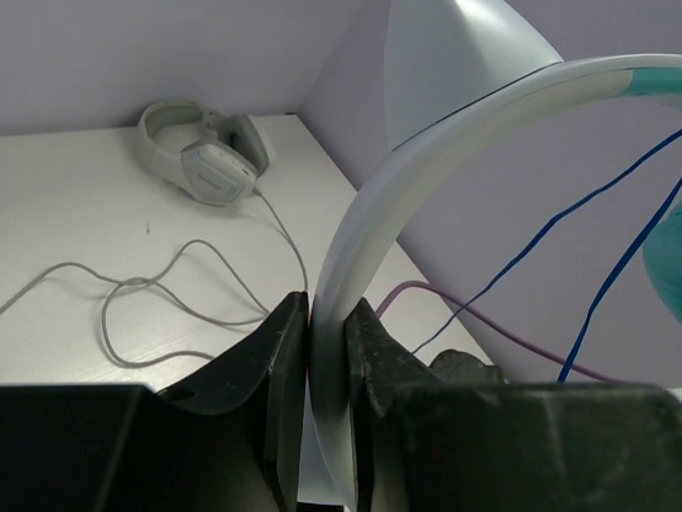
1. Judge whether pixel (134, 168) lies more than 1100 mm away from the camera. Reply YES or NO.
NO.
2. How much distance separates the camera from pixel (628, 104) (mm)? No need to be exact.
672 mm.
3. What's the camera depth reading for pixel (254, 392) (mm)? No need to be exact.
73 mm.
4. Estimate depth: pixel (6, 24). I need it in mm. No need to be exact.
520 mm.
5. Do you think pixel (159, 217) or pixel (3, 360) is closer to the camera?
Pixel (3, 360).
